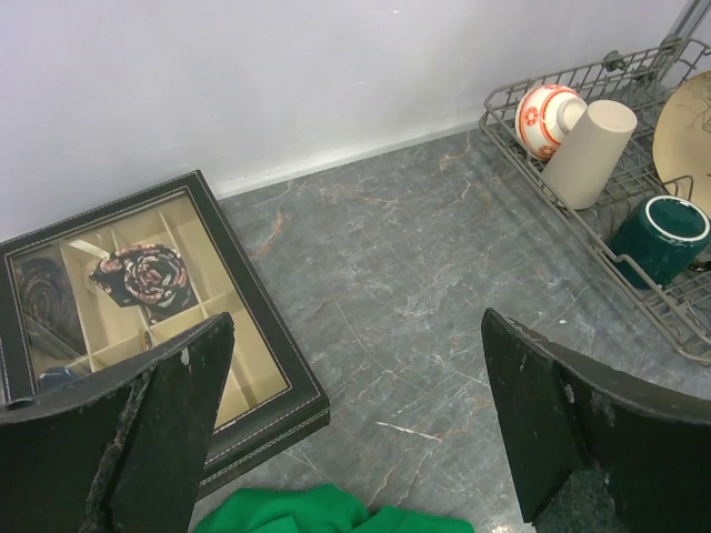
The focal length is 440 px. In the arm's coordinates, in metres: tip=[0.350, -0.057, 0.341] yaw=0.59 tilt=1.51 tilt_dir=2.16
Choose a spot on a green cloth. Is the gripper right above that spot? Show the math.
Green cloth: at (322, 510)
Where the gripper would land: (364, 491)
Gap right in the image ≈ -0.036 m
Gap up in the image ≈ -0.021 m
Image right, in the arm's axes = (cos(yaw), sin(yaw)) = (cos(0.59), sin(0.59)) = (0.831, 0.556)
Image up, in the arm's axes = (-sin(yaw), cos(yaw)) = (-0.556, 0.831)
Move = gap right × image right + gap up × image up = -0.036 × (0.831, 0.556) + (-0.021) × (-0.556, 0.831) = (-0.018, -0.037) m
Target = tip + move = (0.350, -0.057) + (-0.018, -0.037) = (0.332, -0.094) m
Distance to move = √((-0.018)² + (-0.037)²) = 0.041 m
Lined up (within 0.02 m)? 0.041 ≥ 0.02, so no
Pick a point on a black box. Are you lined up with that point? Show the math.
Black box: at (100, 285)
Where the gripper would land: (364, 491)
Gap right in the image ≈ -0.278 m
Gap up in the image ≈ 0.181 m
Image right, in the arm's axes = (cos(yaw), sin(yaw)) = (cos(0.59), sin(0.59)) = (0.831, 0.556)
Image up, in the arm's axes = (-sin(yaw), cos(yaw)) = (-0.556, 0.831)
Move = gap right × image right + gap up × image up = -0.278 × (0.831, 0.556) + 0.181 × (-0.556, 0.831) = (-0.332, -0.004) m
Target = tip + move = (0.350, -0.057) + (-0.332, -0.004) = (0.018, -0.061) m
Distance to move = √((-0.332)² + (-0.004)²) = 0.332 m
Lined up (within 0.02 m)? 0.332 ≥ 0.02, so no
